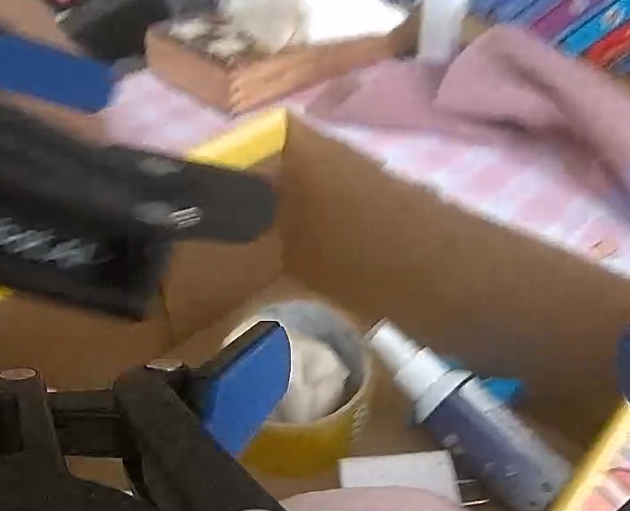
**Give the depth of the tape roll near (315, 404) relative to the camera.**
Its depth is about 31.9cm.

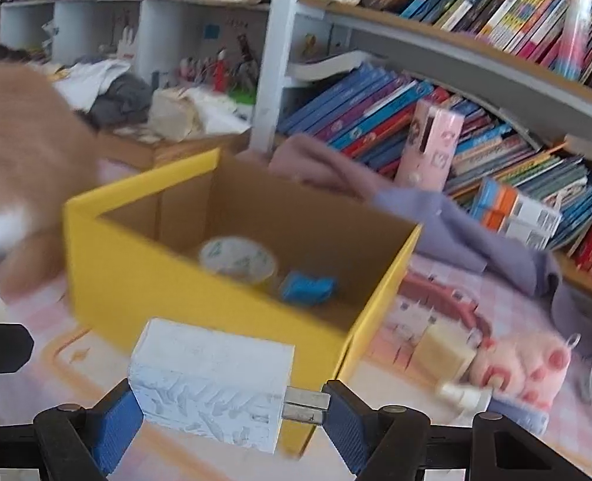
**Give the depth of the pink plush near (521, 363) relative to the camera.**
Its depth is about 36.4cm.

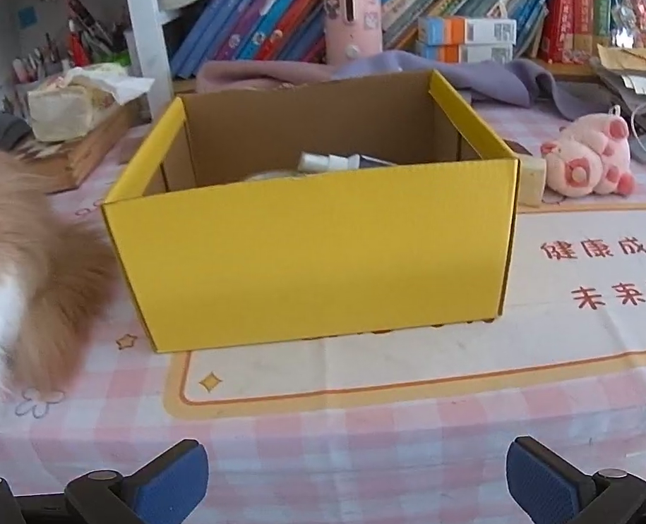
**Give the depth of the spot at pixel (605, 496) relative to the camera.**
Its depth is about 7.5cm.

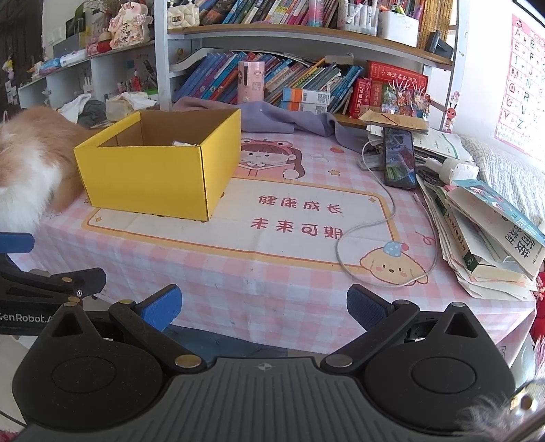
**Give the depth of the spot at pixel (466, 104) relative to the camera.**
Its depth is about 78.7cm.

